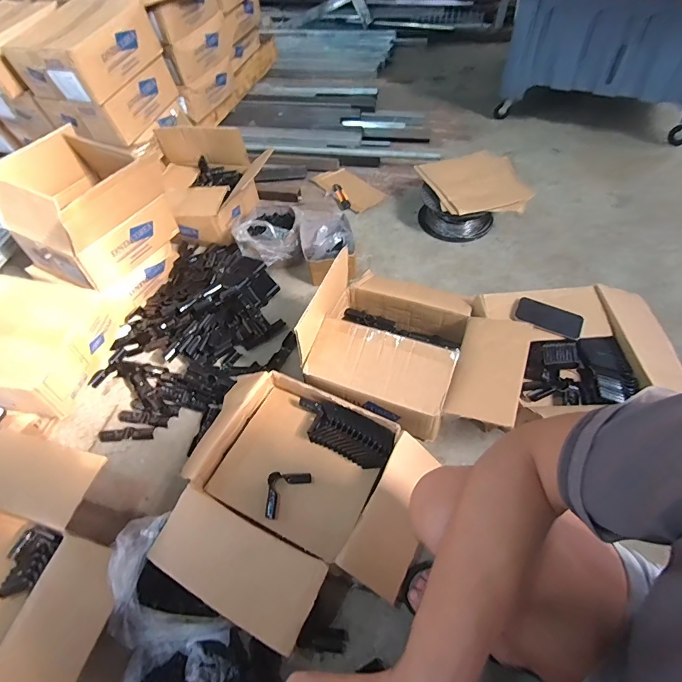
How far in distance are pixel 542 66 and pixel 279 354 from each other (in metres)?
1.421

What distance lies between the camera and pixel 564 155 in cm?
152.1

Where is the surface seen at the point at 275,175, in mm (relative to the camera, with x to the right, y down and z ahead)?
(-244, -620, 1504)

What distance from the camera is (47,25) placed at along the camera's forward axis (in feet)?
3.513

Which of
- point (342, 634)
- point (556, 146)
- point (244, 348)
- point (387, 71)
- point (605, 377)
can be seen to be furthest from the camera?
point (387, 71)

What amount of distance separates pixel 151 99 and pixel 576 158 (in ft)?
4.936

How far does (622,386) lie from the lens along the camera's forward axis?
0.834 meters

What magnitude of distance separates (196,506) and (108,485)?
1.121 ft

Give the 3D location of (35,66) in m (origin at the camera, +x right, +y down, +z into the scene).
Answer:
(-0.833, -0.749, 1.097)

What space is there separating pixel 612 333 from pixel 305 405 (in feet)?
2.294

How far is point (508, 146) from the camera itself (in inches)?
62.00

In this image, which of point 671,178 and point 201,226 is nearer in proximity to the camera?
point 201,226

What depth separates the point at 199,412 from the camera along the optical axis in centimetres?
98.6

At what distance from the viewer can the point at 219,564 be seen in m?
0.657

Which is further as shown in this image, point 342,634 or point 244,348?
point 244,348

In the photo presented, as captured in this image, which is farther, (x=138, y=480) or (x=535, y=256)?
(x=535, y=256)

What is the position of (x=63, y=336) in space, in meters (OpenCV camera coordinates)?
(-0.609, -0.010, 0.882)

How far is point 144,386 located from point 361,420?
57.3cm

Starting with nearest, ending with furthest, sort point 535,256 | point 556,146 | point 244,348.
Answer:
1. point 244,348
2. point 535,256
3. point 556,146

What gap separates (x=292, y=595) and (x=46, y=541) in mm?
510

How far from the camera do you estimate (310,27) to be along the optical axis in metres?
2.325

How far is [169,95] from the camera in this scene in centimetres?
134.5

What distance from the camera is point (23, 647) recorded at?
0.580 meters
